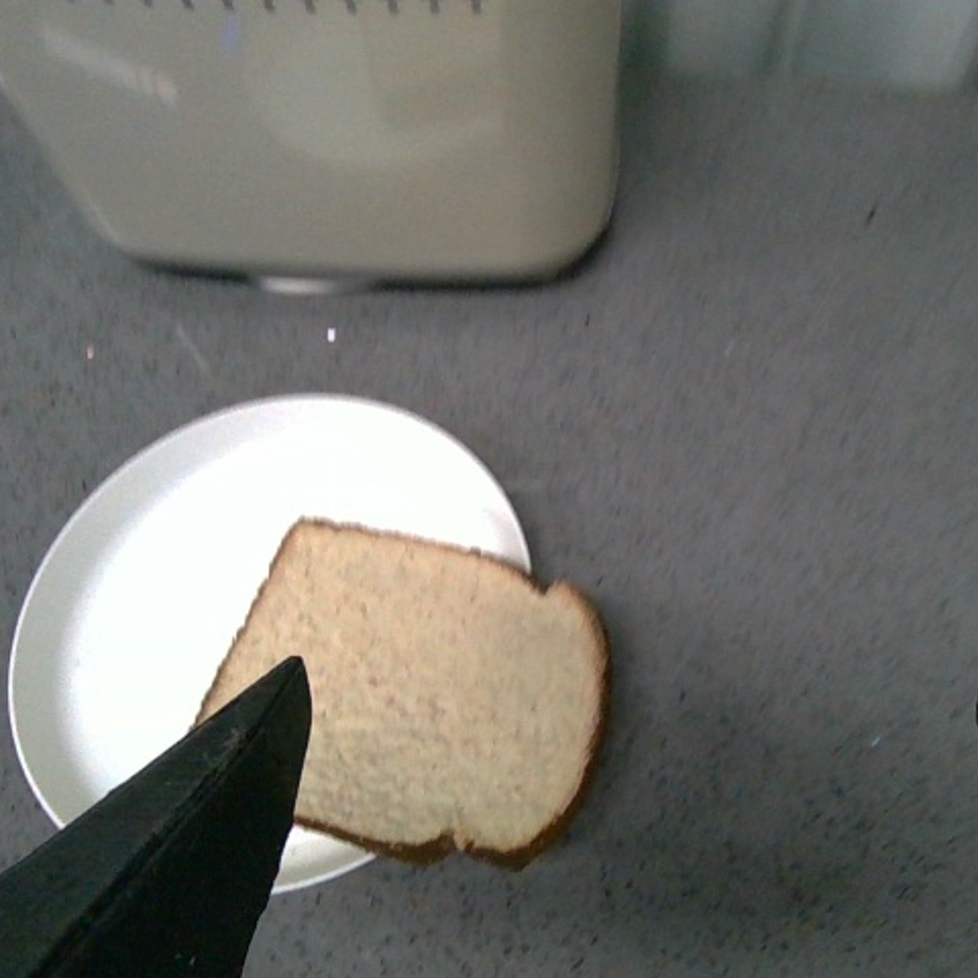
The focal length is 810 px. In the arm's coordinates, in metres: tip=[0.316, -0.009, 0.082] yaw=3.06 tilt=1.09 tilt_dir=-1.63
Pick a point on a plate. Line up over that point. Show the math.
Plate: pixel (143, 589)
Going straight down, the gripper lands at: (604, 887)
Offset right in the image ≈ -0.176 m
Offset up in the image ≈ 0.102 m
Image right, in the arm's axes = (cos(yaw), sin(yaw)) = (cos(3.06), sin(3.06)) = (-0.997, 0.082)
Image up, in the arm's axes = (-sin(yaw), cos(yaw)) = (-0.082, -0.997)
Move = offset right · image right + offset up · image up = -0.176 · (-0.997, 0.082) + 0.102 · (-0.082, -0.997) = (0.167, -0.116) m
Goal = tip + move = (0.316, -0.009) + (0.167, -0.116) = (0.483, -0.125) m
Length of the move = √(0.167² + (-0.116)²) = 0.203 m
Lined up already (within 0.02 m)? 0.203 ≥ 0.02, so no
